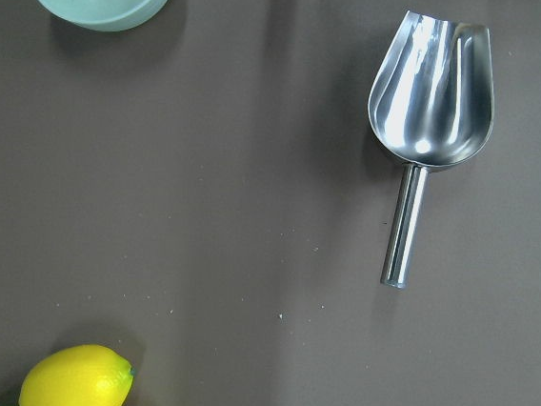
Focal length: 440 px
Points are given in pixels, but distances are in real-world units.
est. distance point (329, 197) to point (313, 324) ... 11.0 centimetres.
distance from point (521, 28) to point (368, 375) ... 33.1 centimetres.
depth reading for point (418, 342) ... 36.9 centimetres.
distance from point (340, 234) to point (418, 342) ... 11.0 centimetres.
point (340, 234) observed depth ... 38.3 centimetres.
lens-to-point (329, 197) distance ... 38.7 centimetres.
